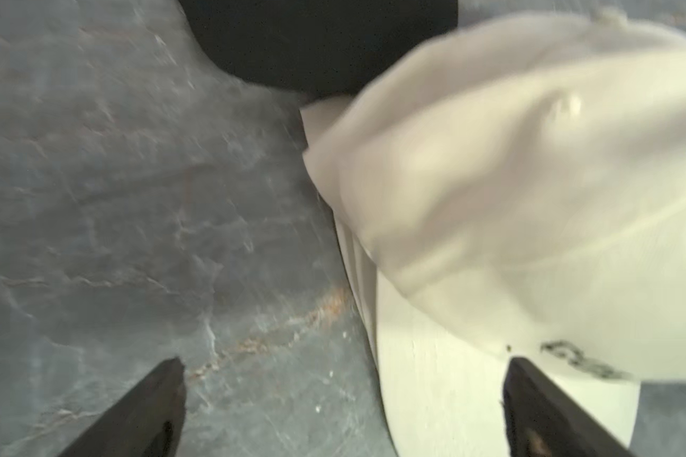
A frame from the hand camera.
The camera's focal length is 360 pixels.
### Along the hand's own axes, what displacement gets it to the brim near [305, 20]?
17 mm left / 72 mm up / 150 mm forward

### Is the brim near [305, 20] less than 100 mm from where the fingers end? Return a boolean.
false

